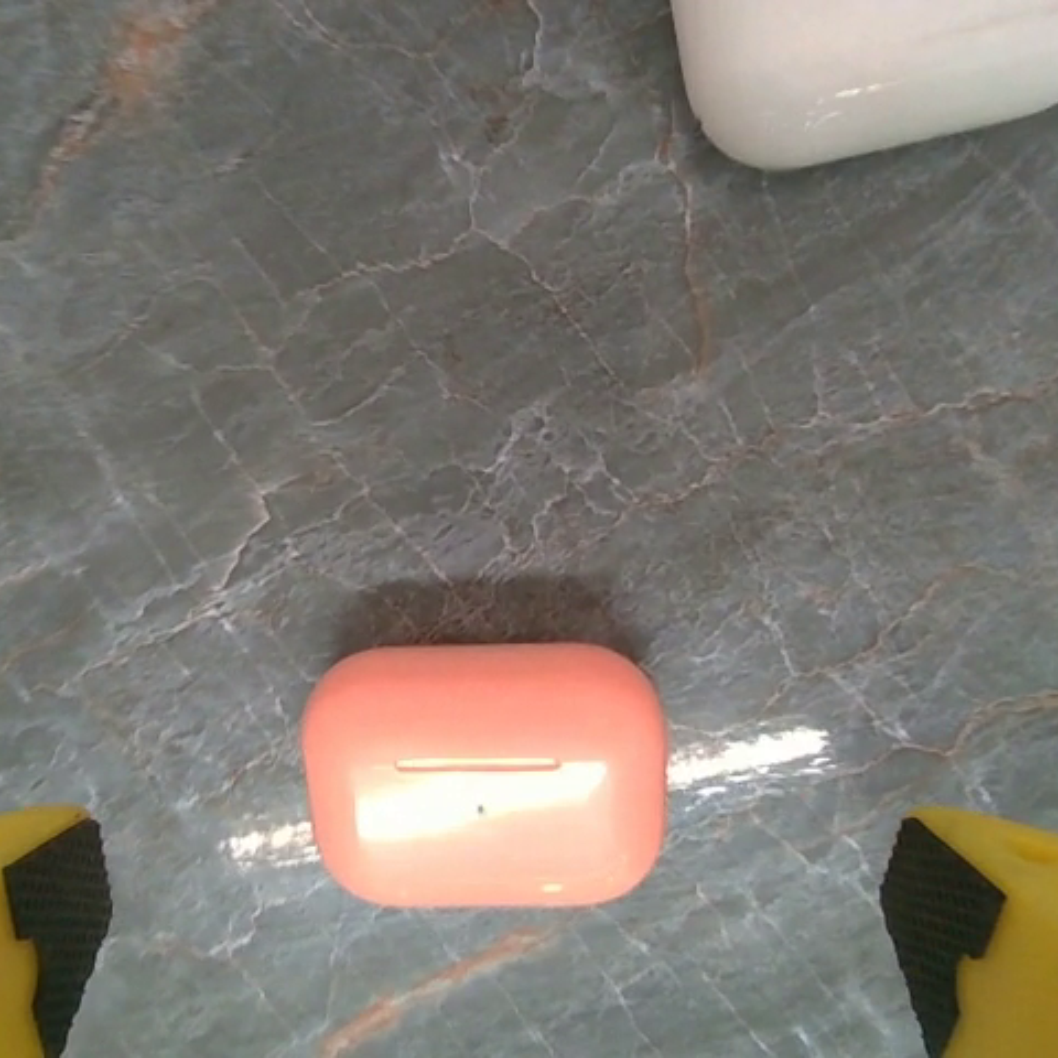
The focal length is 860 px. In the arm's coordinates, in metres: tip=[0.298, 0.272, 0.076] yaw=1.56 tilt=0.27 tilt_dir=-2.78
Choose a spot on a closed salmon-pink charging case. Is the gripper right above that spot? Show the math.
Closed salmon-pink charging case: at (483, 772)
Going straight down, the gripper lands at: (521, 697)
Error right in the picture ≈ -0.006 m
Error up in the picture ≈ -0.011 m
Picture right, in the arm's axes = (cos(yaw), sin(yaw)) = (cos(1.56), sin(1.56)) = (0.011, 1.000)
Picture up, in the arm's axes = (-sin(yaw), cos(yaw)) = (-1.000, 0.011)
Move = error right * picture right + error up * picture up = -0.006 * (0.011, 1.000) + (-0.011) * (-1.000, 0.011) = (0.011, -0.006) m
New position = tip + move = (0.298, 0.272) + (0.011, -0.006) = (0.309, 0.266) m
Distance to move = sqrt(0.011^2 + (-0.006)^2) = 0.013 m
Lined up (within 0.02 m)? 0.013 < 0.02, so yes
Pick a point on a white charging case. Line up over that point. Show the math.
White charging case: at (902, 67)
Going straight down, the gripper lands at: (521, 697)
Error right in the picture ≈ 0.050 m
Error up in the picture ≈ 0.090 m
Picture right, in the arm's axes = (cos(yaw), sin(yaw)) = (cos(1.56), sin(1.56)) = (0.011, 1.000)
Picture up, in the arm's axes = (-sin(yaw), cos(yaw)) = (-1.000, 0.011)
Move = error right * picture right + error up * picture up = 0.050 * (0.011, 1.000) + 0.090 * (-1.000, 0.011) = (-0.089, 0.051) m
New position = tip + move = (0.298, 0.272) + (-0.089, 0.051) = (0.209, 0.323) m
Distance to move = sqrt((-0.089)^2 + 0.051^2) = 0.103 m
Lined up before moving (within 0.02 m)? 0.103 >= 0.02, so no
